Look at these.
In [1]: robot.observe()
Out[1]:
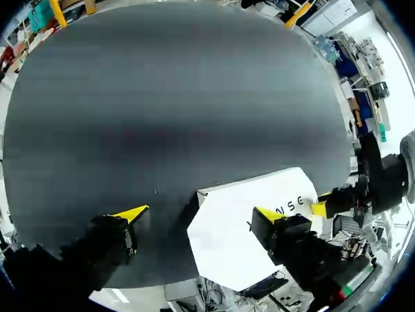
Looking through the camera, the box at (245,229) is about 7.2 inches away.
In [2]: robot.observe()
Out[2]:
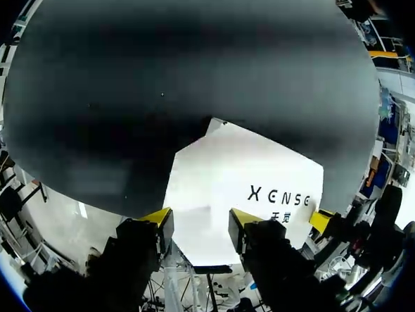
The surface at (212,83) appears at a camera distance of 6.2 inches.
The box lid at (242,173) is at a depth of 5.6 inches.
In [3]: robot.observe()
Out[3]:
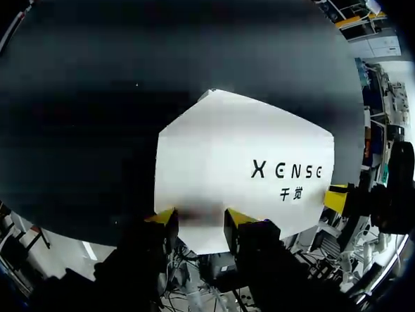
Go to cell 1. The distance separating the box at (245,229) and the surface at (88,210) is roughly 9.6 inches.
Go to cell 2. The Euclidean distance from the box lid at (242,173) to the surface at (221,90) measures 3.9 inches.
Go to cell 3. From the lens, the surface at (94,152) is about 4.6 inches away.
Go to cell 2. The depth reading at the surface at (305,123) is 7.9 inches.
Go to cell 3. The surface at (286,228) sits 5.6 inches from the camera.
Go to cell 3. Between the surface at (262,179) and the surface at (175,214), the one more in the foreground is the surface at (175,214).
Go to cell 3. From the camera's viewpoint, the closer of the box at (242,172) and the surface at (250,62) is the box at (242,172).
